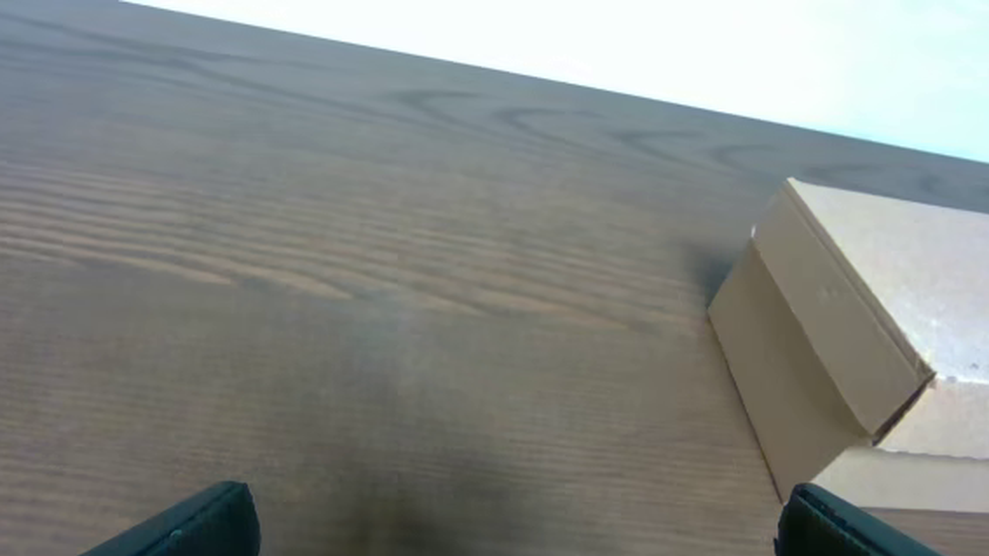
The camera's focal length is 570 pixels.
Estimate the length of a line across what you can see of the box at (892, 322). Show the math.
Physical span ≈ 15.7 cm
Opposite edges: (883, 505), (899, 200)
Span in pixels = sqrt((899 - 883)^2 + (505 - 200)^2) = 305 px
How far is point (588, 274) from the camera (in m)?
0.368
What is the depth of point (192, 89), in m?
0.431
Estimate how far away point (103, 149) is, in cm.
36.0
